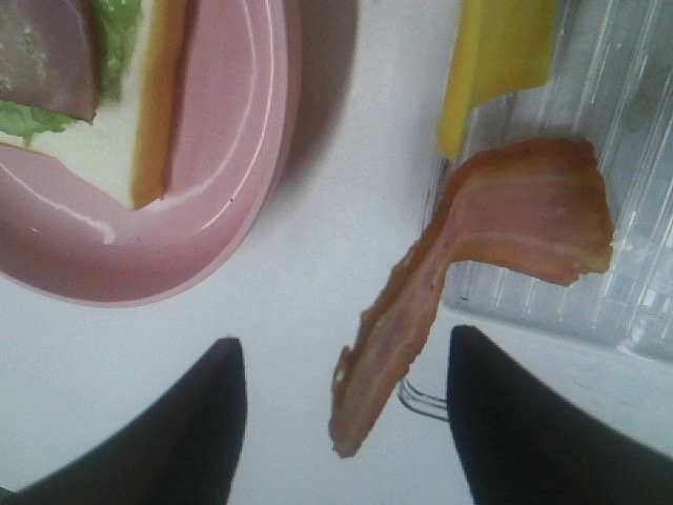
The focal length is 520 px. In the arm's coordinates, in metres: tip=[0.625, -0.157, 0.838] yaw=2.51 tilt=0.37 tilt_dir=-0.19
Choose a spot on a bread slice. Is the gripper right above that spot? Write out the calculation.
Bread slice: pixel (118, 153)
Where the gripper would land: (337, 370)
Offset right in the picture ≈ -0.108 m
Offset up in the picture ≈ 0.014 m
Picture right, in the arm's axes = (cos(yaw), sin(yaw)) = (cos(2.51), sin(2.51)) = (-0.807, 0.590)
Picture up, in the arm's axes = (-sin(yaw), cos(yaw)) = (-0.590, -0.807)
Move = offset right * picture right + offset up * picture up = -0.108 * (-0.807, 0.590) + 0.014 * (-0.590, -0.807) = (0.079, -0.075) m
Goal = tip + move = (0.625, -0.157) + (0.079, -0.075) = (0.704, -0.232) m
Distance to move = sqrt(0.079^2 + (-0.075)^2) = 0.109 m
Lined up (within 0.02 m)? 0.109 >= 0.02, so no
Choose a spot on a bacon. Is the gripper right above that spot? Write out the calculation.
Bacon: pixel (524, 205)
Where the gripper would land: (337, 370)
Offset right in the picture ≈ 0.038 m
Offset up in the picture ≈ 0.011 m
Picture right, in the arm's axes = (cos(yaw), sin(yaw)) = (cos(2.51), sin(2.51)) = (-0.807, 0.590)
Picture up, in the arm's axes = (-sin(yaw), cos(yaw)) = (-0.590, -0.807)
Move = offset right * picture right + offset up * picture up = 0.038 * (-0.807, 0.590) + 0.011 * (-0.590, -0.807) = (-0.037, 0.014) m
Goal = tip + move = (0.625, -0.157) + (-0.037, 0.014) = (0.588, -0.143) m
Distance to move = sqrt((-0.037)^2 + 0.014^2) = 0.040 m
Lined up (within 0.02 m)? 0.040 >= 0.02, so no
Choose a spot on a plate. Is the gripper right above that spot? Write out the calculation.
Plate: pixel (74, 246)
Where the gripper would land: (337, 370)
Offset right in the picture ≈ -0.148 m
Offset up in the picture ≈ -0.039 m, ignoring height (the point only appears above the landing spot because of the viewpoint)
Picture right, in the arm's axes = (cos(yaw), sin(yaw)) = (cos(2.51), sin(2.51)) = (-0.807, 0.590)
Picture up, in the arm's axes = (-sin(yaw), cos(yaw)) = (-0.590, -0.807)
Move = offset right * picture right + offset up * picture up = -0.148 * (-0.807, 0.590) + (-0.039) * (-0.590, -0.807) = (0.142, -0.056) m
Goal = tip + move = (0.625, -0.157) + (0.142, -0.056) = (0.767, -0.213) m
Distance to move = sqrt(0.142^2 + (-0.056)^2) = 0.153 m
Lined up (within 0.02 m)? 0.153 >= 0.02, so no
